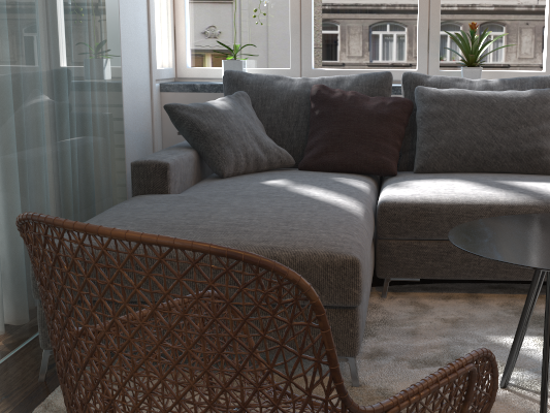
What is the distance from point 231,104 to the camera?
4.22m

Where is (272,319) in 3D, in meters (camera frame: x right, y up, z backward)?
(0.00, -0.16, -1.27)

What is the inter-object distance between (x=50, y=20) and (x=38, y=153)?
49cm

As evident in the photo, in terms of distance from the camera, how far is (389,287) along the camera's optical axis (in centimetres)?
379

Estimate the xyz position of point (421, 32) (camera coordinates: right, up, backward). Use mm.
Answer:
(787, 932, -4881)

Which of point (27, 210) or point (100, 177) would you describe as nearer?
point (27, 210)

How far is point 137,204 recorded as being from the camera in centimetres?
329

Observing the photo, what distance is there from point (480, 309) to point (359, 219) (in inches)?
27.2

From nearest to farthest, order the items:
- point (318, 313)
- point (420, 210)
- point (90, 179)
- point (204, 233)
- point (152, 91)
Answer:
1. point (318, 313)
2. point (204, 233)
3. point (420, 210)
4. point (90, 179)
5. point (152, 91)

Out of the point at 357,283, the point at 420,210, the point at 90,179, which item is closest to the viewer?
the point at 357,283

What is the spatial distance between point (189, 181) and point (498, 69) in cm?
5558

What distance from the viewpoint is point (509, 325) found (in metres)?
3.22

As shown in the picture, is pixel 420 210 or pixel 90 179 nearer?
pixel 420 210

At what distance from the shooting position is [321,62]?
6050cm

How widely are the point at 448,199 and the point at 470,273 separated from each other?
30 cm

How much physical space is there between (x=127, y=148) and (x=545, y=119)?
191 centimetres

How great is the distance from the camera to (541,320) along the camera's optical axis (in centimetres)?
328

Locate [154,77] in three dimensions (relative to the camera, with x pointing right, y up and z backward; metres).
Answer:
(-0.60, 0.64, -4.66)

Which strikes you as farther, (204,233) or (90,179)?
(90,179)

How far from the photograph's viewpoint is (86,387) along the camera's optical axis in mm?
1523

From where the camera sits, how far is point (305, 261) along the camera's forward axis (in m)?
2.60

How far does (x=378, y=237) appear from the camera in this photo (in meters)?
3.61

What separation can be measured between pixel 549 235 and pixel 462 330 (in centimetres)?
76
